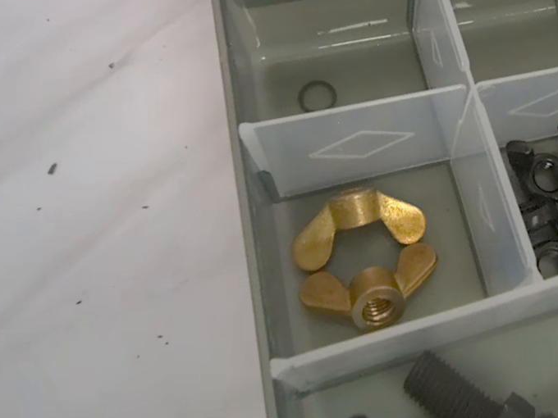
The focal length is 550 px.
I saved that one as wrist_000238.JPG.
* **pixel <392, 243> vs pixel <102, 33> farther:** Pixel <102, 33>
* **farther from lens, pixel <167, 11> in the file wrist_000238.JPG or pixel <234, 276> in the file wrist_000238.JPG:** Pixel <167, 11> in the file wrist_000238.JPG
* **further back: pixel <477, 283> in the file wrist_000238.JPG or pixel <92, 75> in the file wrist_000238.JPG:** Pixel <92, 75> in the file wrist_000238.JPG
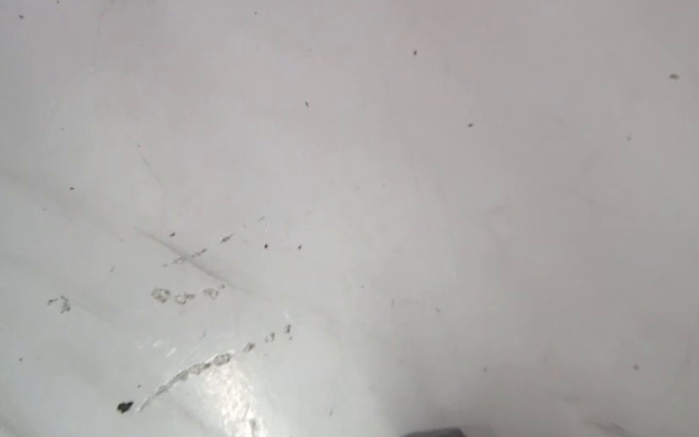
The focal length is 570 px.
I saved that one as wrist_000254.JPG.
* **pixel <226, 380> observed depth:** 15 centimetres
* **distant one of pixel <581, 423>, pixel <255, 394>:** Pixel <255, 394>
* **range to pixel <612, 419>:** 12 centimetres
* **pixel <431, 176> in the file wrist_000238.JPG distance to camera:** 21 centimetres
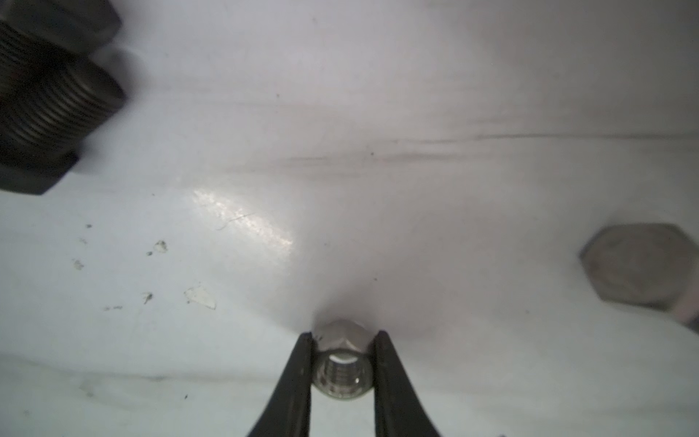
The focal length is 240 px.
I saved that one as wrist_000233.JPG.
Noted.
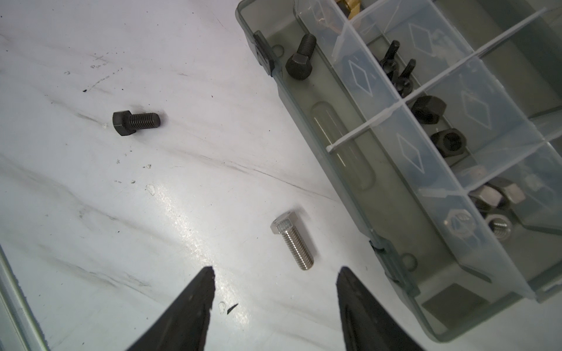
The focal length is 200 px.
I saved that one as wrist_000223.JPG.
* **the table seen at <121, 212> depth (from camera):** 22 centimetres
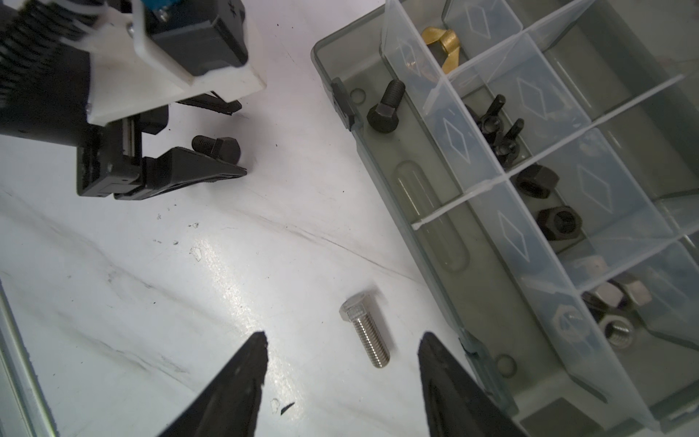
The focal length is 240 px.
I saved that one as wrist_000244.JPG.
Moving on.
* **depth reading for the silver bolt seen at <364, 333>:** 19 centimetres
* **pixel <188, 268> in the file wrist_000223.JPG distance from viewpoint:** 20 centimetres
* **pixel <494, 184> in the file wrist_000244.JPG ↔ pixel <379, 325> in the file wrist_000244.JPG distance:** 13 centimetres
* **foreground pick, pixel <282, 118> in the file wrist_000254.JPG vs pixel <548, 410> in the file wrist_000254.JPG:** Pixel <548, 410> in the file wrist_000254.JPG
